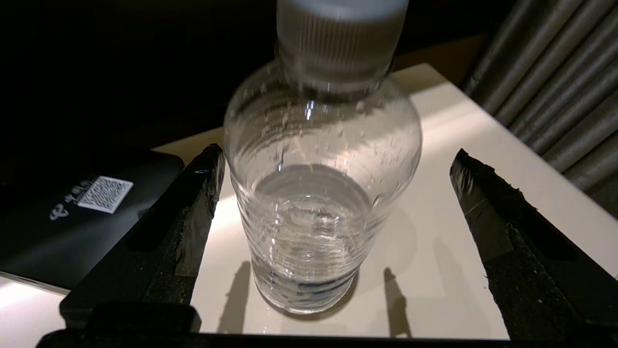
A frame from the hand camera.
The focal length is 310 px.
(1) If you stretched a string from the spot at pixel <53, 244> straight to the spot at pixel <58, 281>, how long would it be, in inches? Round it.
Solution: 1 inch
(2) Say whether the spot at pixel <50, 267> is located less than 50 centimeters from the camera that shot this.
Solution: yes
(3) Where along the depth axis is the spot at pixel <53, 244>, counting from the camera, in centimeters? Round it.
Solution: 21 centimeters
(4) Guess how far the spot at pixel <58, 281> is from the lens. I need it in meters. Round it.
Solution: 0.20 meters
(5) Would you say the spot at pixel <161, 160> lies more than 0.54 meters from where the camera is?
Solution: no
